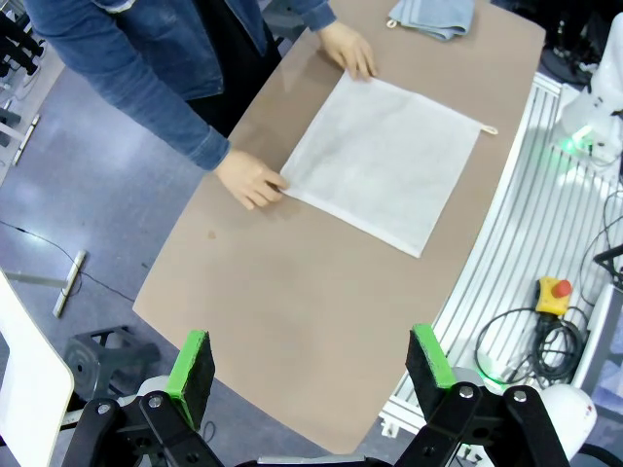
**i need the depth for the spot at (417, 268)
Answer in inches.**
About 26.2 inches

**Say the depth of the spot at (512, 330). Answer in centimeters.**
About 72.2 centimeters

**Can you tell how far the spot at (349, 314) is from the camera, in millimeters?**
About 674 millimeters

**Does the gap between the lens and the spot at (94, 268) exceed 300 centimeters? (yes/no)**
No

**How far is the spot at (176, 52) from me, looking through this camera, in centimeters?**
About 59.6 centimeters

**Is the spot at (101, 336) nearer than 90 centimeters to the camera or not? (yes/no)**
No

